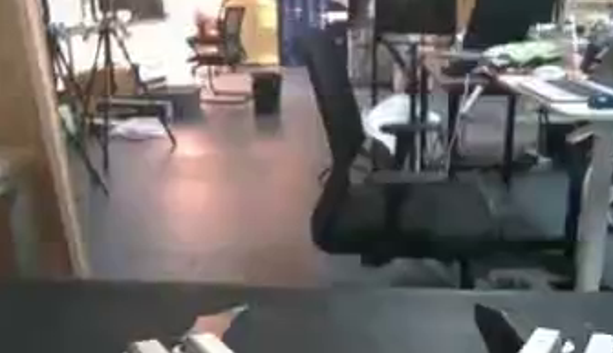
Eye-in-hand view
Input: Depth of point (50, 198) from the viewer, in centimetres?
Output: About 134.3 centimetres.
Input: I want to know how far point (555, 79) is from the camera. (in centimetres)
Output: About 187.8 centimetres.
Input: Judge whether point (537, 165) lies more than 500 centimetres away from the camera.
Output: No.
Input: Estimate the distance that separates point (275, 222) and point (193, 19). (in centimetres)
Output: About 428.4 centimetres.
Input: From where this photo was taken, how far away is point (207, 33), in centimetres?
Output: About 668.1 centimetres.
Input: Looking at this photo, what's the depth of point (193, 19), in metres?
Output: About 6.728 metres.
